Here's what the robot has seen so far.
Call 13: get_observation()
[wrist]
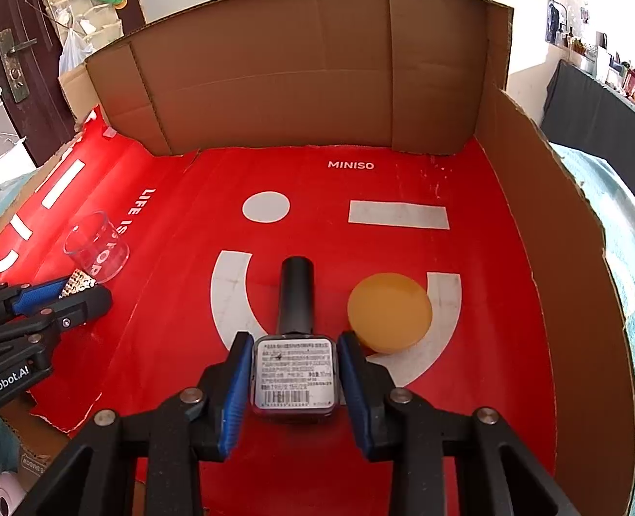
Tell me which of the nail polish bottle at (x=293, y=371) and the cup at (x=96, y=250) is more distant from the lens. The cup is further.
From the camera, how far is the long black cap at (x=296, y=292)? Approximately 0.136 metres.
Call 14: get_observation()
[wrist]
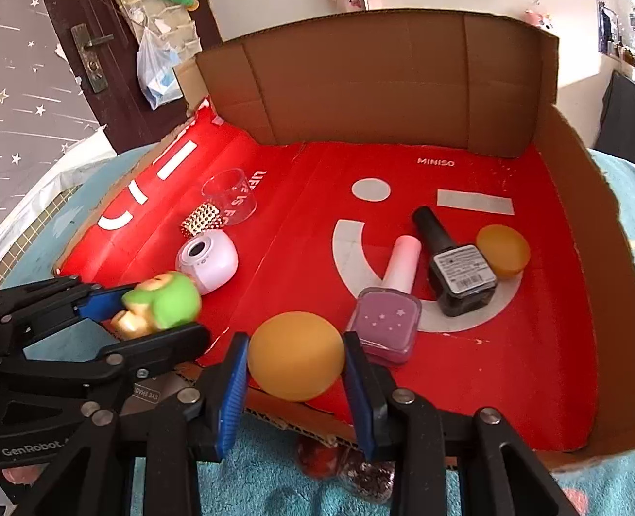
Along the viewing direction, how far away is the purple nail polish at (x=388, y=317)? Approximately 0.142 metres.
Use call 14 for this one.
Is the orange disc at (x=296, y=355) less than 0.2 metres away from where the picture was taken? Yes.
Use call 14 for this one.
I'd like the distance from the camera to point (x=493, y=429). Around 0.061 metres.
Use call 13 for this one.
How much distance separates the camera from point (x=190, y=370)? Approximately 0.127 metres.
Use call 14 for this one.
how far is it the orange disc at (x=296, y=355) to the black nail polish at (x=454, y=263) The distance is about 0.103 metres.
